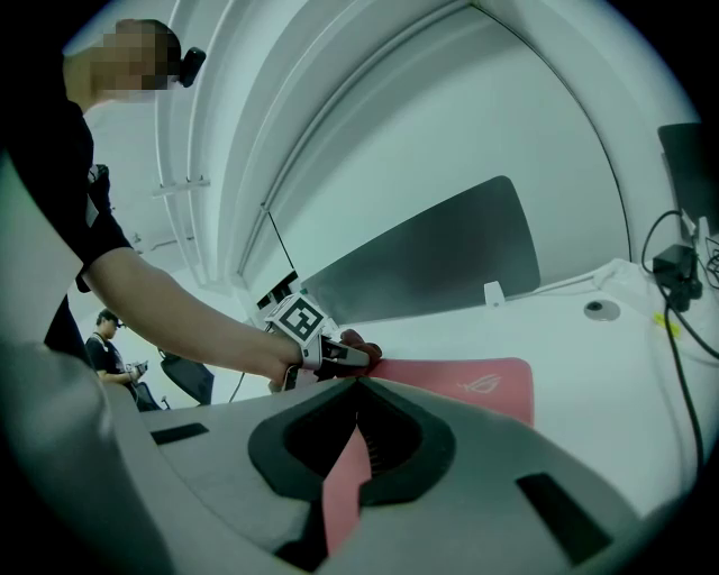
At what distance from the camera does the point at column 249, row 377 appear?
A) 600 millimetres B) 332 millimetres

A

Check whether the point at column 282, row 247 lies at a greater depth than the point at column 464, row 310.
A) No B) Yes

B

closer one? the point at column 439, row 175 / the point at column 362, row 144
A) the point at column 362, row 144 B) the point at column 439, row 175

B

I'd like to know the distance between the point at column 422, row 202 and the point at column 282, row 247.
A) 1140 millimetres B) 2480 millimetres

A

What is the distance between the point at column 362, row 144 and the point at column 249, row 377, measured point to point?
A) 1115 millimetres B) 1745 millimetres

A

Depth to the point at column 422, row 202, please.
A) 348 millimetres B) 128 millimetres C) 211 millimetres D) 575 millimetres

D

